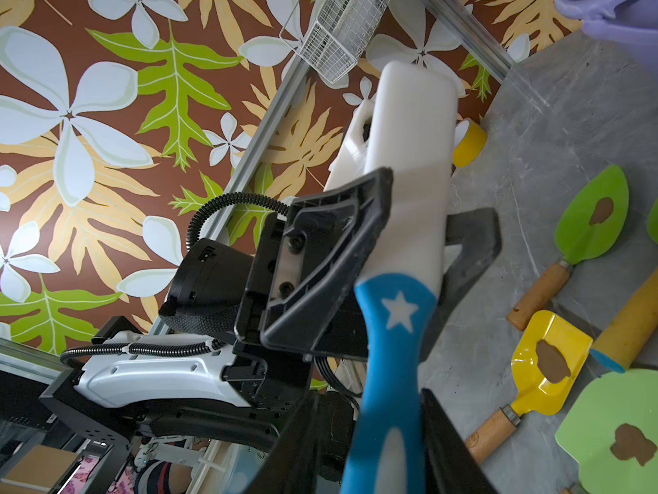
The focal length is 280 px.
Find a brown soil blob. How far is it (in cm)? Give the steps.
Location: (631, 447)
Edge pixels: (619, 459), (643, 434)
Apparent size = sqrt((643 - 619)**2 + (459 - 434)**2) = 35 px
Physical size ~ 2.6 cm
Depth = focal length * physical size / apparent size = 280 * 2.6 / 35 = 20.8 cm
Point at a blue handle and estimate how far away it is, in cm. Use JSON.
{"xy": [384, 467], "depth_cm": 6.5}
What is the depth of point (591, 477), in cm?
22.1
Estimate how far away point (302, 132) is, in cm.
60.5
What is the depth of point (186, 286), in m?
0.183
